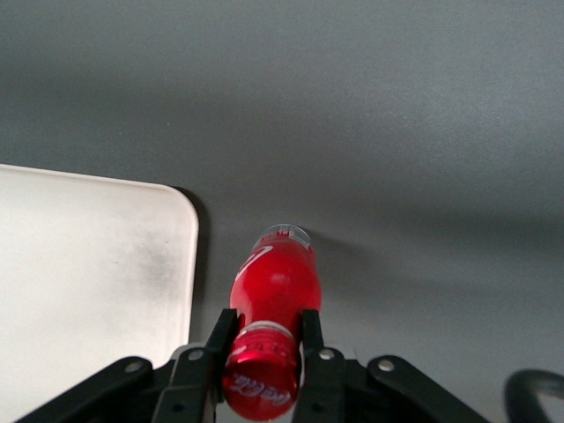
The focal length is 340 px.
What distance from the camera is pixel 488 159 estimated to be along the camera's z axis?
28.2cm

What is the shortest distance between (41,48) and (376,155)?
0.292 metres

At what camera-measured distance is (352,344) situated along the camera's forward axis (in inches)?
11.99

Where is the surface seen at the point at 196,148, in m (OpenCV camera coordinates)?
(-0.075, -0.053, 0.286)

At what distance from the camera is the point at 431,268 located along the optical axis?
0.966 ft

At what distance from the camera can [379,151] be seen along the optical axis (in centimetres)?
28.3

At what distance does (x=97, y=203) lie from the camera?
0.960 ft

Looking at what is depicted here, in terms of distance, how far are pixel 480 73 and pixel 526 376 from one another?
0.887 feet

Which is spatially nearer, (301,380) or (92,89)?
(301,380)

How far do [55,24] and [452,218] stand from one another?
367mm

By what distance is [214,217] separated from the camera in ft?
0.962

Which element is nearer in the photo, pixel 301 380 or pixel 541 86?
pixel 301 380

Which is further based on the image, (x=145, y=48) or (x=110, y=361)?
(x=110, y=361)

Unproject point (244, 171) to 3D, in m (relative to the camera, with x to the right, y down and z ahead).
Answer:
(-0.035, -0.034, 0.287)

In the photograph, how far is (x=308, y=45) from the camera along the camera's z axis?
27.3 cm

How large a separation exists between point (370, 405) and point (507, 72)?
290 mm

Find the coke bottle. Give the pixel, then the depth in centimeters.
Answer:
(274, 295), 15.5 centimeters

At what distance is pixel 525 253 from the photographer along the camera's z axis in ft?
0.954
